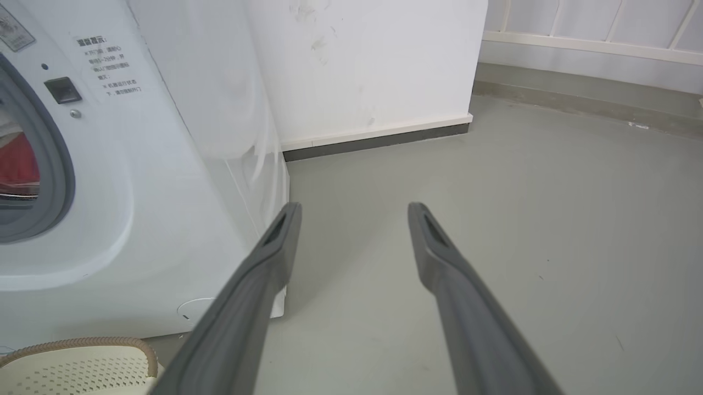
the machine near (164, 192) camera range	30.6 centimeters
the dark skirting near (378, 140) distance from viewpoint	100.6 centimeters
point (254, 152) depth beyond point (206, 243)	15.3 centimeters
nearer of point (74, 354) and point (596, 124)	point (74, 354)
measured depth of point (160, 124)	25.9 centimeters
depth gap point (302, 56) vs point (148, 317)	34.3 centimeters
